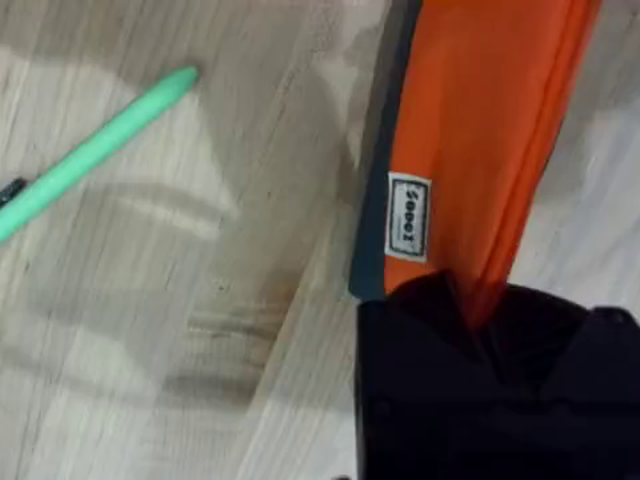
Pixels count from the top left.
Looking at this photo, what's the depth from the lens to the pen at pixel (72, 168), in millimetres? Approximately 205 millimetres
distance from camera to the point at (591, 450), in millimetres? Approximately 98 millimetres
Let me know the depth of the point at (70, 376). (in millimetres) Approximately 234 millimetres
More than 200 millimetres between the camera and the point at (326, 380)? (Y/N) Y
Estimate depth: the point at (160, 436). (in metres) Approximately 0.254 metres
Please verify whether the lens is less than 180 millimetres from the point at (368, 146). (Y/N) N
